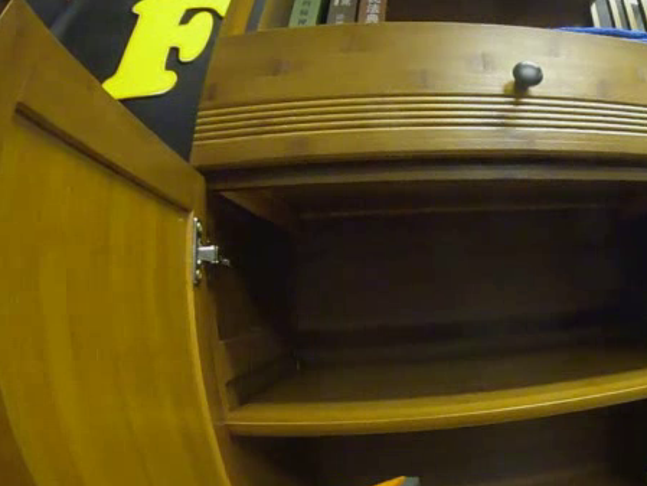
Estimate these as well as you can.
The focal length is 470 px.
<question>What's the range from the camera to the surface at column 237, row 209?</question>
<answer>Estimated at 48.1 centimeters.</answer>
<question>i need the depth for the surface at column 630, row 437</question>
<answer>Roughly 59.1 centimeters.</answer>
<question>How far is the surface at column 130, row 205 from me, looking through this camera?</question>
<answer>Estimated at 26.1 centimeters.</answer>
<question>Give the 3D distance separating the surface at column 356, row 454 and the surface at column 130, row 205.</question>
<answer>Somewhere around 63.5 centimeters.</answer>
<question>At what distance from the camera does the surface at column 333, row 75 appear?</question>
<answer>I'd estimate 38.3 centimeters.</answer>
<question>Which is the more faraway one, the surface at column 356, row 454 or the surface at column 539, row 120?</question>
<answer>It's the surface at column 356, row 454.</answer>
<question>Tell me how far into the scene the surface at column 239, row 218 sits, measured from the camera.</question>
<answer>Estimated at 48.7 centimeters.</answer>
